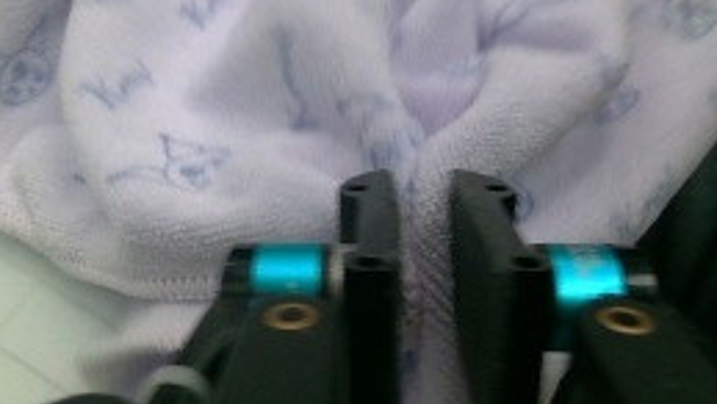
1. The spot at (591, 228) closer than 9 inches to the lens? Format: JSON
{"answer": true}
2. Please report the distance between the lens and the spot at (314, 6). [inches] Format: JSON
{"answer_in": 5.2}
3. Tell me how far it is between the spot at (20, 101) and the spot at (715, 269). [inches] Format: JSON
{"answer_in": 11.5}
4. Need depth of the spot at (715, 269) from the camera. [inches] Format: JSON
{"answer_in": 11.1}
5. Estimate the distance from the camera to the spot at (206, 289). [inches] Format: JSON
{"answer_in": 4.7}
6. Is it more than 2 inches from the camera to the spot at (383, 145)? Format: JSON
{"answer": true}
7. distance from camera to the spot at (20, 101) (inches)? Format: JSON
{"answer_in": 6.2}
